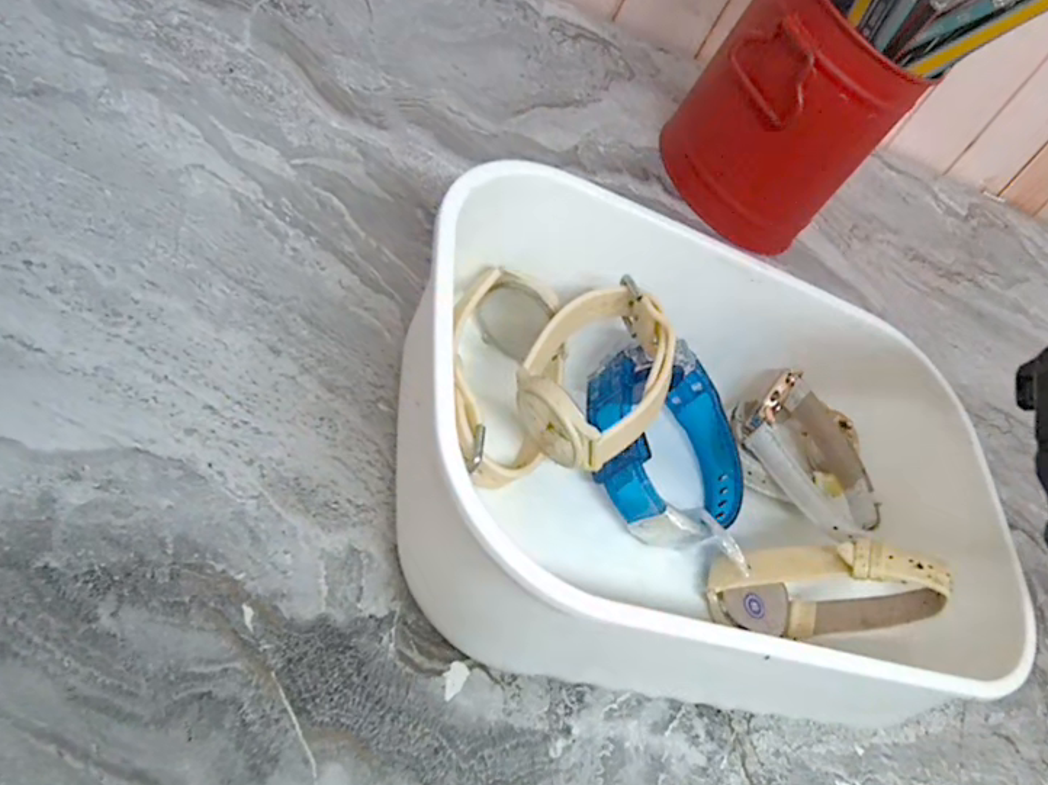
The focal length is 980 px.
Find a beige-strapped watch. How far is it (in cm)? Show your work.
Location: (759, 584)
Endpoints: (708, 604), (948, 574)
Size in pixels = √((948 - 708)² + (604 - 574)²) = 242 px
Actual size ≈ 8.6 cm
Depth = focal length × actual size / size in pixels = 980 × 8.6 / 242 = 34.8 cm
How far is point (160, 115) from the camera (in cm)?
33.6
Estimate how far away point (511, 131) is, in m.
0.443
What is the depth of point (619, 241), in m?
0.359
